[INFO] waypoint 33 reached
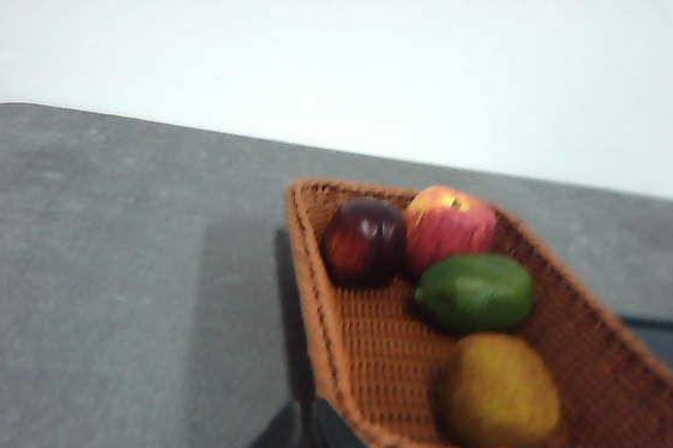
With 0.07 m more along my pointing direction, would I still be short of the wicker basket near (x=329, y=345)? Yes.
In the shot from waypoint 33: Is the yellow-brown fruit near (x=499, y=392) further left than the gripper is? No.
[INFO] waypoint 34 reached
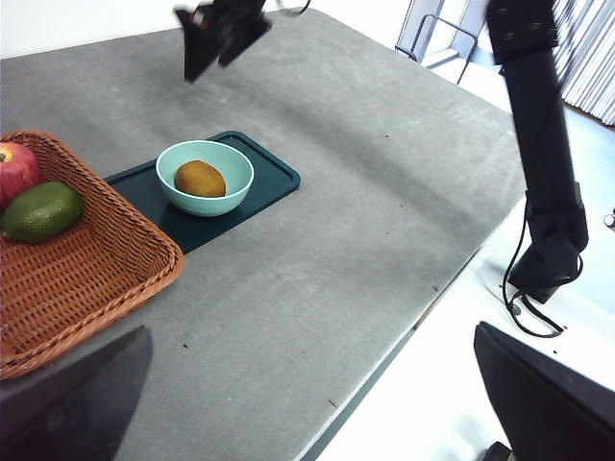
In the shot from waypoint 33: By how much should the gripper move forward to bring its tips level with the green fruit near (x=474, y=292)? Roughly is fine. 0.22 m.
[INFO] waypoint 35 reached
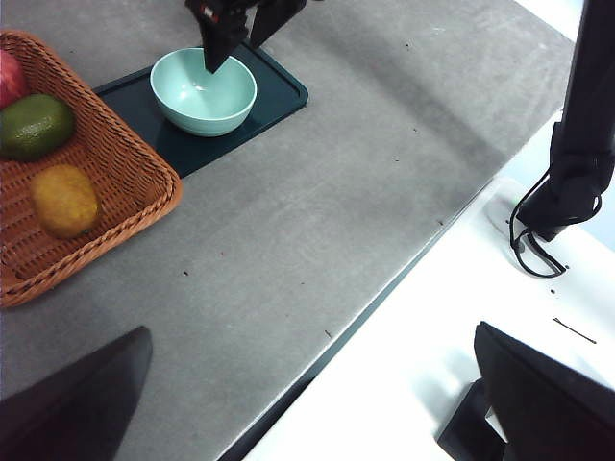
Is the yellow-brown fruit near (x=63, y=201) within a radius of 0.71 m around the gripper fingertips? Yes.
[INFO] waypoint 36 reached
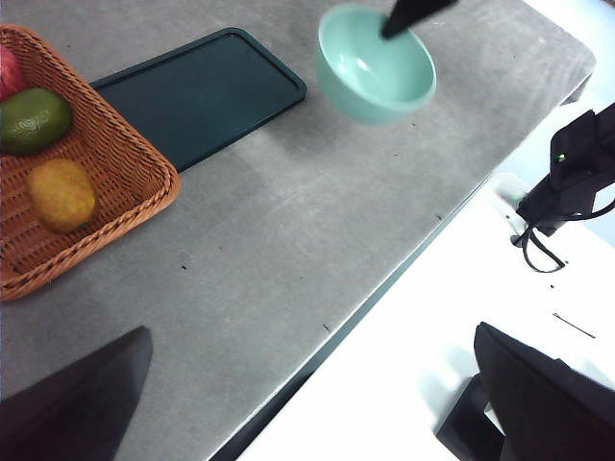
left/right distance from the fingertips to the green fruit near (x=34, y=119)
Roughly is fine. 0.27 m left.
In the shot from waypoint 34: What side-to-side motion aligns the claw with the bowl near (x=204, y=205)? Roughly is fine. 0.14 m left.
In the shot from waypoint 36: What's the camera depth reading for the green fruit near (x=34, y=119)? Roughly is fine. 0.43 m.
